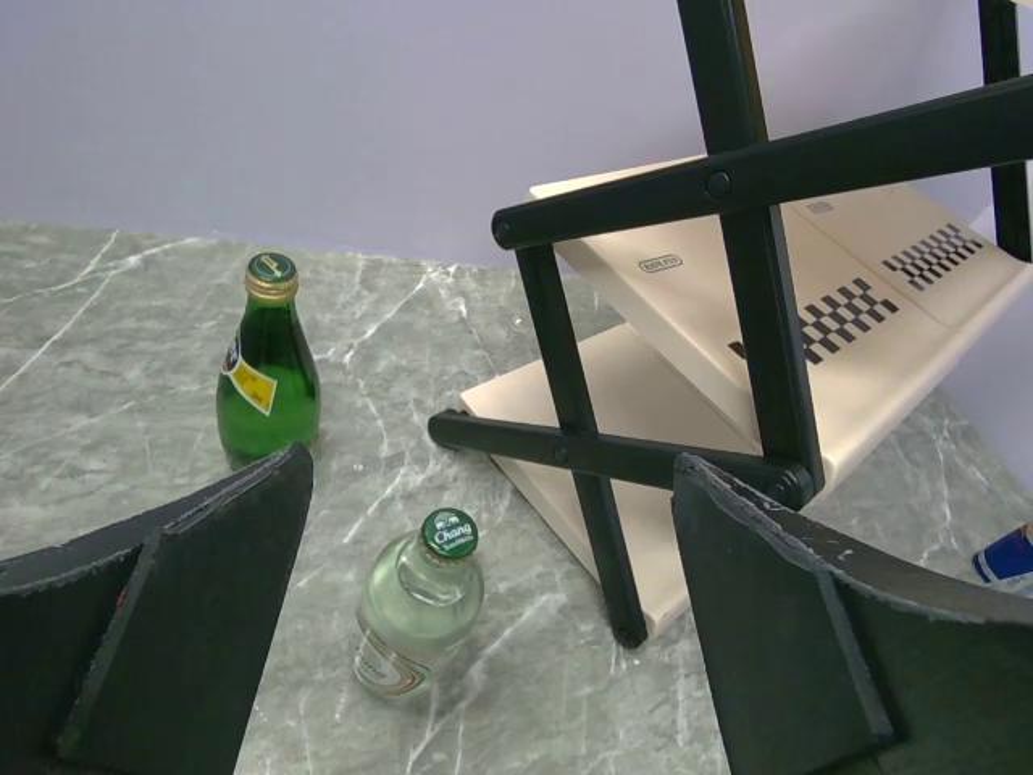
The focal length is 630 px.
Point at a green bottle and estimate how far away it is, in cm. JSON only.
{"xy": [267, 396], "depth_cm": 39.2}
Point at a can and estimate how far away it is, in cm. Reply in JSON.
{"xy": [1003, 564], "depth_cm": 60.3}
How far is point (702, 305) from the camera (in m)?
0.375
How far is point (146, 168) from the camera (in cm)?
56.4
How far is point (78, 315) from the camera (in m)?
0.517
